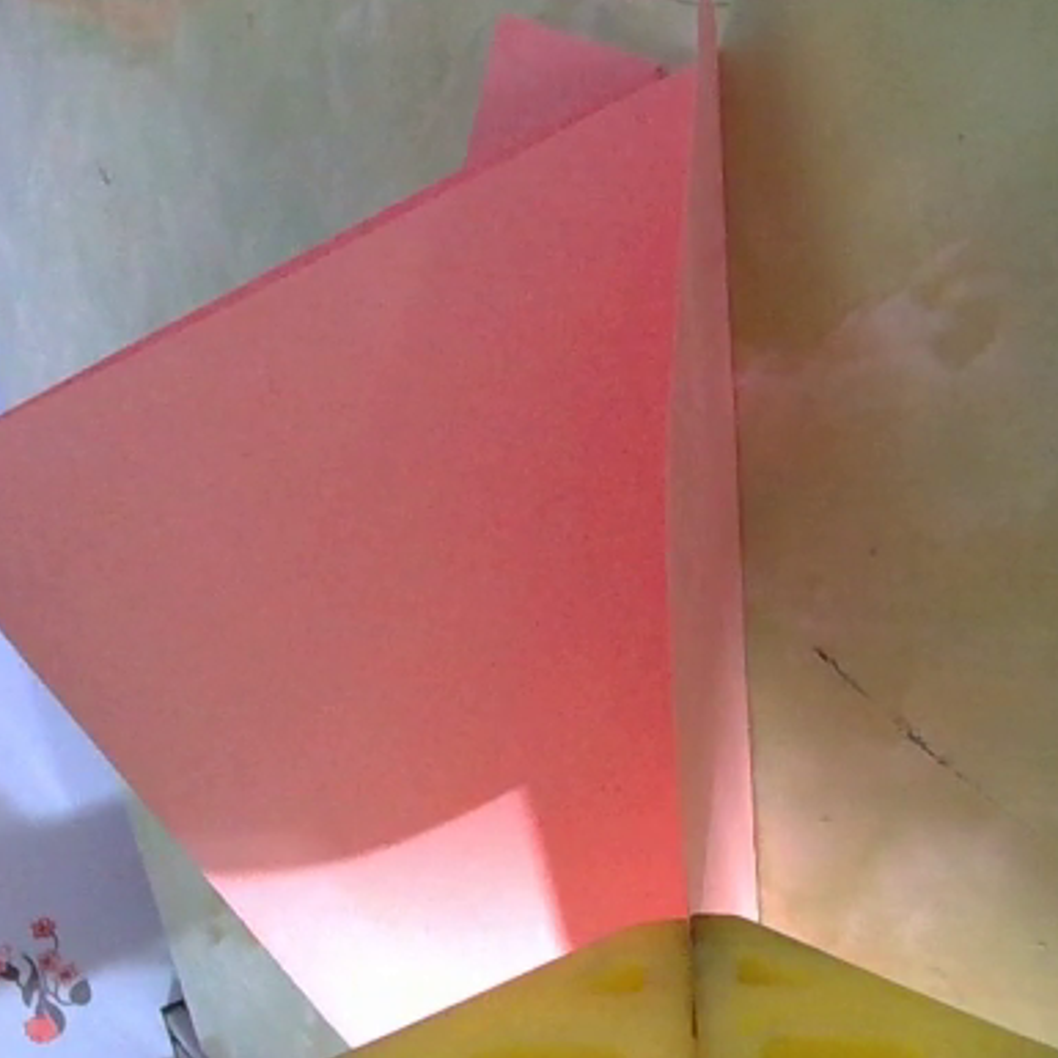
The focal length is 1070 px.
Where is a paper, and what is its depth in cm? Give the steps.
Pixel: (364, 559)
Endpoints: (303, 256), (755, 869)
Size in the image = √((755 − 303)² + (869 − 256)²) = 762 px
Actual size ≈ 8.8 cm
Depth = focal length × actual size ÷ size in the image = 1070 × 8.8 ÷ 762 = 12.4 cm
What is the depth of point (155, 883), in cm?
54.1
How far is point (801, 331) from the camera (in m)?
0.104
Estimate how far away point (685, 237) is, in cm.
10.5
